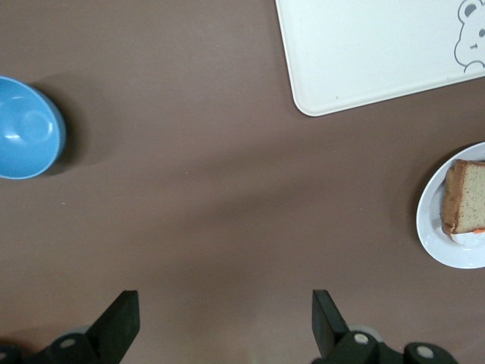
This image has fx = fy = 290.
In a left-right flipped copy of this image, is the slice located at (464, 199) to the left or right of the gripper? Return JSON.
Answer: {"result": "left"}
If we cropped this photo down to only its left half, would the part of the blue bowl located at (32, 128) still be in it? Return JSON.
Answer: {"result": "yes"}
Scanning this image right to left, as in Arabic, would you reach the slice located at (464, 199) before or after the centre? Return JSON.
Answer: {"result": "before"}
